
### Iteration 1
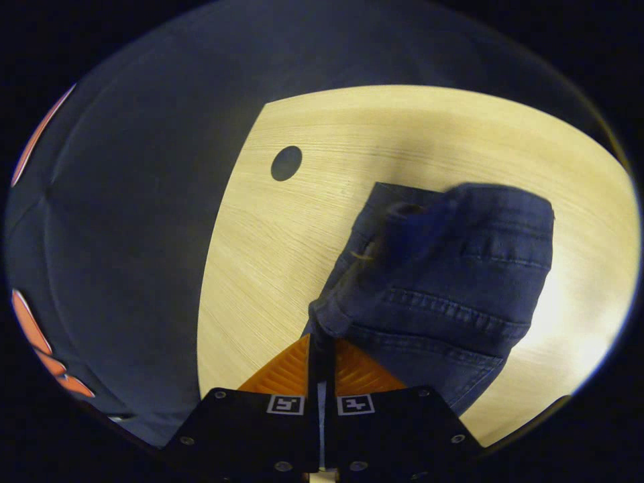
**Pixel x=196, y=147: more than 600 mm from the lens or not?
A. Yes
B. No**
B. No


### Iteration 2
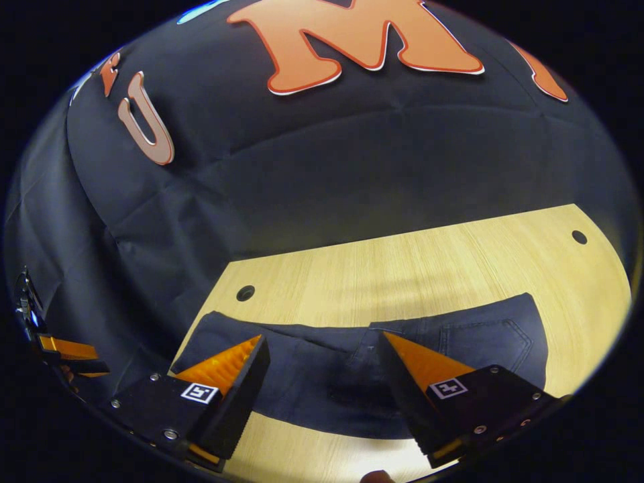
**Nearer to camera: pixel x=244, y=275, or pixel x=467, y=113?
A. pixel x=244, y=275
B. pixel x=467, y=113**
B. pixel x=467, y=113

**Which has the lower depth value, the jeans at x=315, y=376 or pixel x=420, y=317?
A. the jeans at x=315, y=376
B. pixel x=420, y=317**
A. the jeans at x=315, y=376

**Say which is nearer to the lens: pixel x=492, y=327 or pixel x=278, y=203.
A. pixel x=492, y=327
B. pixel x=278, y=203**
A. pixel x=492, y=327

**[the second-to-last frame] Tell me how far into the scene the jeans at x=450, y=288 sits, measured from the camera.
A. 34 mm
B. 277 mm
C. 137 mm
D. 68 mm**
C. 137 mm


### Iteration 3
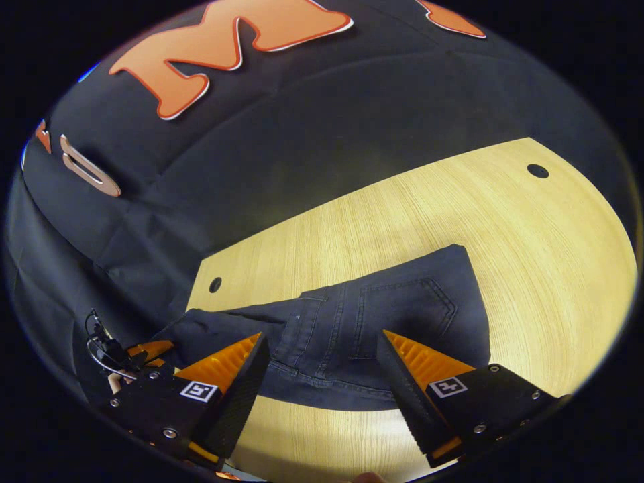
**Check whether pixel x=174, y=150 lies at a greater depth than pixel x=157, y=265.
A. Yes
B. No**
B. No

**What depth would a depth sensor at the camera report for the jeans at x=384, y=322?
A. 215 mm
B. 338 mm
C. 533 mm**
A. 215 mm

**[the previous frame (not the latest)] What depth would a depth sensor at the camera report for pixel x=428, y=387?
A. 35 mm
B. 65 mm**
B. 65 mm


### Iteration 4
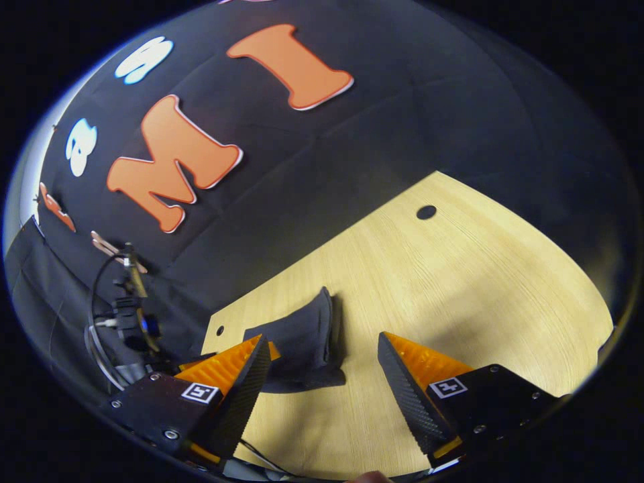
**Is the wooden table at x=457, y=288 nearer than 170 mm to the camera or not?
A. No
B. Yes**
A. No

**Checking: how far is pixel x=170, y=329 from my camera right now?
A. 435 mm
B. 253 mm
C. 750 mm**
C. 750 mm

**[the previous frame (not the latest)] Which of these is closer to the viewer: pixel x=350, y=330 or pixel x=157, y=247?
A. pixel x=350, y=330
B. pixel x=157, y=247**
A. pixel x=350, y=330

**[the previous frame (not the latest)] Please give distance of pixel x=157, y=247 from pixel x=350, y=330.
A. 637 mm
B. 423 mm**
A. 637 mm

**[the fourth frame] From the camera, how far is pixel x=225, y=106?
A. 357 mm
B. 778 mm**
A. 357 mm

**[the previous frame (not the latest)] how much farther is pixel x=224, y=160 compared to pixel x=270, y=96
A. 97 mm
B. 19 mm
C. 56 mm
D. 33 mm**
A. 97 mm

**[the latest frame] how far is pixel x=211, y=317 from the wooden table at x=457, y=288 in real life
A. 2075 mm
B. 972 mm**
B. 972 mm

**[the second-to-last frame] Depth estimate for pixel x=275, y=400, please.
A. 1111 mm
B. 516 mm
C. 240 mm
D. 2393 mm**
C. 240 mm

